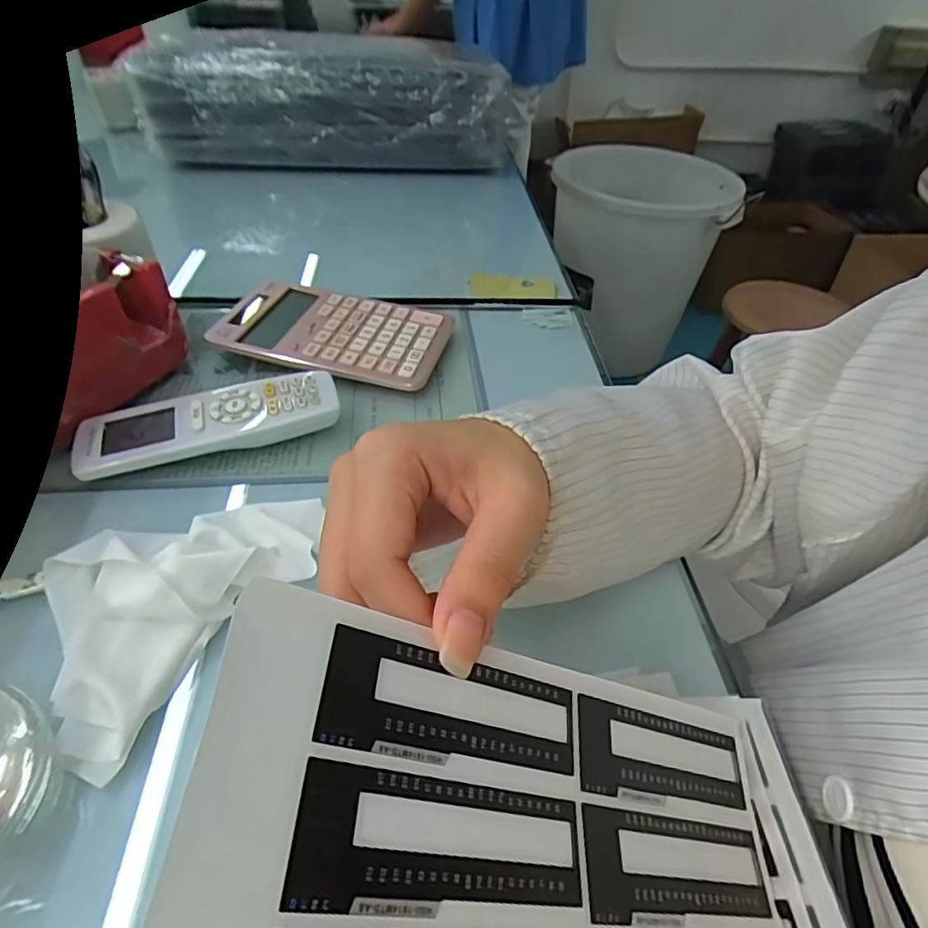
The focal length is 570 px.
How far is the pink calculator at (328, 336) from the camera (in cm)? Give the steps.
Opposite edges: (231, 311), (442, 355)
Real span ≈ 17.9 cm
Span in pixels = sqrt((442 - 231)^2 + (355 - 311)^2) = 216 px
Distance from the camera = focal length * real span / span in pixels = 570 * 17.9 / 216 = 47.2 cm
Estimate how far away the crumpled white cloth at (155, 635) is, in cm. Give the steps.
Opposite edges: (321, 501), (64, 763)
Real span ≈ 18.1 cm
Span in pixels = sqrt((321 - 64)^2 + (763 - 501)^2) = 367 px
Distance from the camera = focal length * real span / span in pixels = 570 * 18.1 / 367 = 28.1 cm
